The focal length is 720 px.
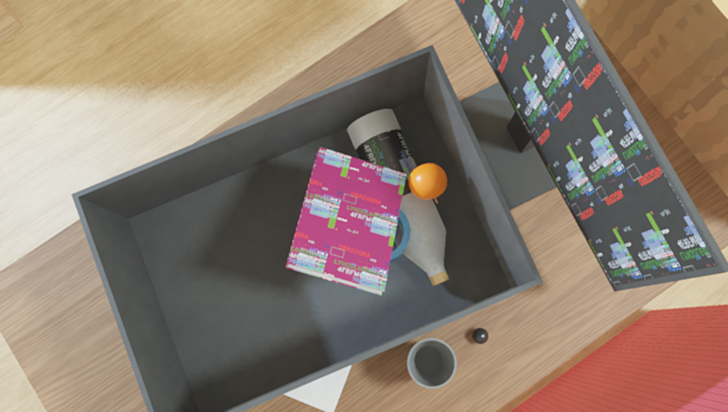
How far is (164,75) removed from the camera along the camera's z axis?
7.307 ft

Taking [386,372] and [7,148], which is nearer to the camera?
[386,372]

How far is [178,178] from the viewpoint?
1.202m

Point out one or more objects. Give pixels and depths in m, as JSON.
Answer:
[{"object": "cup", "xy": [432, 363], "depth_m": 1.242}, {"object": "monitor", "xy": [582, 142], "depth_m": 0.958}, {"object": "ball", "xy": [480, 336], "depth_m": 1.223}, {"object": "book", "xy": [348, 221], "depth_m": 1.102}]

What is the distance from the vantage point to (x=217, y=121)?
2195 millimetres

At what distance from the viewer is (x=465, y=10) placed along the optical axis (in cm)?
117.6

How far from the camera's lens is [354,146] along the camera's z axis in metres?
1.259

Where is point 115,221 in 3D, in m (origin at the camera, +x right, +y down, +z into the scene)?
(-0.424, 0.026, 1.223)

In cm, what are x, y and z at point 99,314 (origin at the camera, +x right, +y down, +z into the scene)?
(-47.3, 19.4, 128.1)

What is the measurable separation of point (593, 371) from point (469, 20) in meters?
1.051

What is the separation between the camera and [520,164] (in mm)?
1290

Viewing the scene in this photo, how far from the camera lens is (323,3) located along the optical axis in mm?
2249

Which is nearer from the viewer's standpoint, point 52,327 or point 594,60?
point 594,60

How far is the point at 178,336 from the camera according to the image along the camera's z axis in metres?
1.266

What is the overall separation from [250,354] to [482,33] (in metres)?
0.671

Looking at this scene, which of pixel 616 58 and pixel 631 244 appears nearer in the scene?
pixel 631 244

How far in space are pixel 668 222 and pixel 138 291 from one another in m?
0.819

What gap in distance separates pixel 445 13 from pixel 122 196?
674mm
